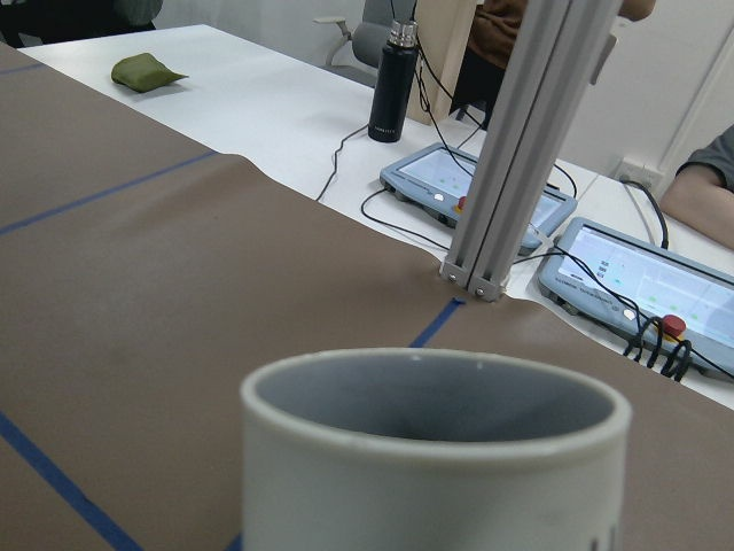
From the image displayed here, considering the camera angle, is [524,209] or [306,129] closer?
[524,209]

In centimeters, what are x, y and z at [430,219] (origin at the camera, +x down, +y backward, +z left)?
(-8.8, -86.8, -10.2)

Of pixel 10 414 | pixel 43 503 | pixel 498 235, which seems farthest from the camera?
pixel 498 235

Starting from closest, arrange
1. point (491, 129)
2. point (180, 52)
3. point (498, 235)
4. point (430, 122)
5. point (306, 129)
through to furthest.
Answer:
point (491, 129) < point (498, 235) < point (306, 129) < point (430, 122) < point (180, 52)

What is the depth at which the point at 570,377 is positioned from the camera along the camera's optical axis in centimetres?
19.9

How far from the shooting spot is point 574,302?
2.339 feet

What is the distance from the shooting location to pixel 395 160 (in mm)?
1035

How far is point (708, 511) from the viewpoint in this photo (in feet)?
1.302

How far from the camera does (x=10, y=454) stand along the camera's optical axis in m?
0.350

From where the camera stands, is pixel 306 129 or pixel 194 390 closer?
pixel 194 390

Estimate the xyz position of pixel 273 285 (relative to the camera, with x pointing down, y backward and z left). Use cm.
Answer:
(1.1, -52.6, 9.4)

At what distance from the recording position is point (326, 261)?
22.41 inches

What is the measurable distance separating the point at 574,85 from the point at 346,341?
0.927ft

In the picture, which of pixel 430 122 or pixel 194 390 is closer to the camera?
pixel 194 390

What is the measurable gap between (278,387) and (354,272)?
42.0 cm

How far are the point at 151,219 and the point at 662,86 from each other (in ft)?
6.845

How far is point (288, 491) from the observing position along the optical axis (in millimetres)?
88

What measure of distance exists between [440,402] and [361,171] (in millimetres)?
847

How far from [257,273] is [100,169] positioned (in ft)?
0.902

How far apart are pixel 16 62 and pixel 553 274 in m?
0.919

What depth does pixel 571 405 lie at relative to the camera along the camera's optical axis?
172 mm

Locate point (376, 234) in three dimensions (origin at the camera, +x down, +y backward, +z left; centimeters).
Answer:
(-4.6, -62.1, -1.0)

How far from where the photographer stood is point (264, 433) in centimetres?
9.2
